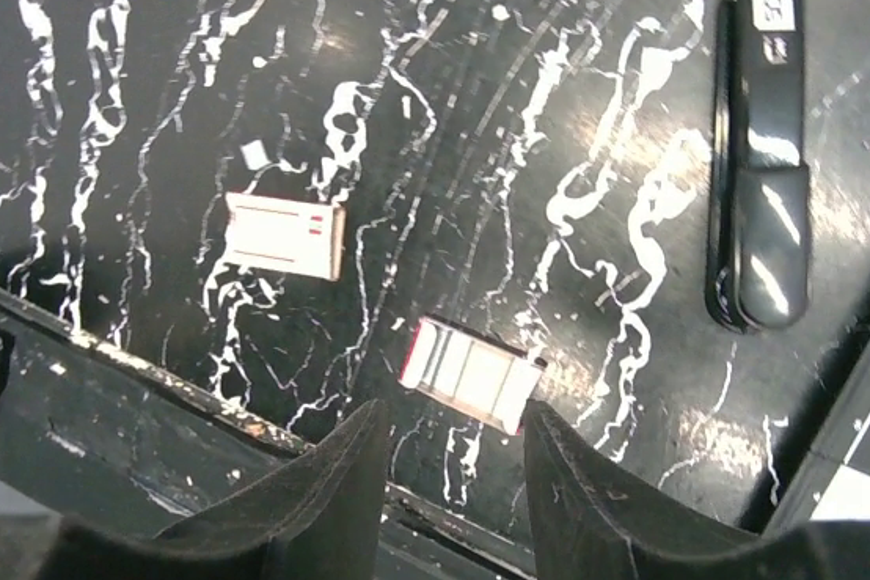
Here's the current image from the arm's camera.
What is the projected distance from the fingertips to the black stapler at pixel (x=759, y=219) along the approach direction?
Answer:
10.4 cm
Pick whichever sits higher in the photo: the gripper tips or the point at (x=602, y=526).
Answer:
the gripper tips
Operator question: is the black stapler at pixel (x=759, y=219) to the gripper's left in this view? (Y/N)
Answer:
N
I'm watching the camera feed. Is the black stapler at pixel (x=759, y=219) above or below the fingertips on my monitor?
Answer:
above
